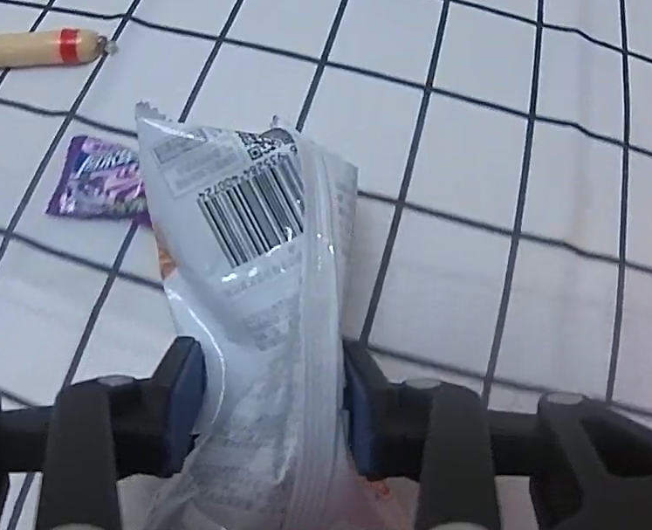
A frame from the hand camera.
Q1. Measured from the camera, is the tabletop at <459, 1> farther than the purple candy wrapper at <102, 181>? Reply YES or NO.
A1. YES.

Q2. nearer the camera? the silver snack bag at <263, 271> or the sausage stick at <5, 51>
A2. The silver snack bag.

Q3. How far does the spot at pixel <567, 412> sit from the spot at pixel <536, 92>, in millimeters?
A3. 167 mm.

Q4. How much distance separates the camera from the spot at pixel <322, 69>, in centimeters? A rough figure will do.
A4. 23 cm.

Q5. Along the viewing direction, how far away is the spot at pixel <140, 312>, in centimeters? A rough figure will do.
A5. 19 cm.

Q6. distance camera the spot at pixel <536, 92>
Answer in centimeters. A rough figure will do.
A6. 23 cm.

